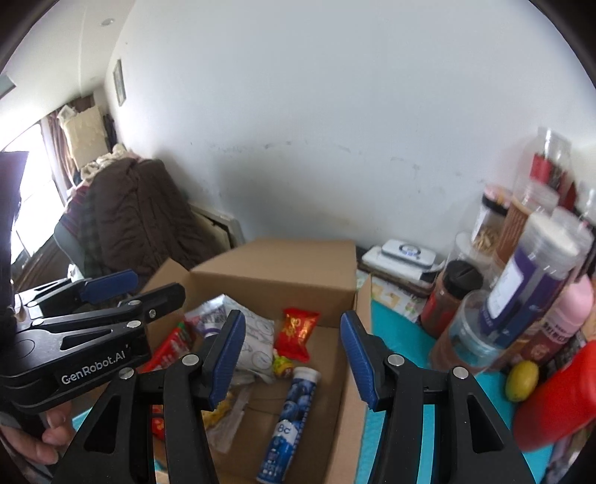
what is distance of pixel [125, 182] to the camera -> 53.6 cm.
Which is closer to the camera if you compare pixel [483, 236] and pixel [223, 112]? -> Pixel [483, 236].
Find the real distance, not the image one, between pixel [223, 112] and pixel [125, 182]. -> 36.4 cm.
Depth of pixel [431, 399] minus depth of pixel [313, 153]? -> -37.4 cm.
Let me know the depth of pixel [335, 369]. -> 26.0 cm.
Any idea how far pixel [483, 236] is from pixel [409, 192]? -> 14.7 cm.
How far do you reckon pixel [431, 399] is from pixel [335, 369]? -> 22.1 cm.
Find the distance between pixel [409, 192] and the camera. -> 34.3 cm.
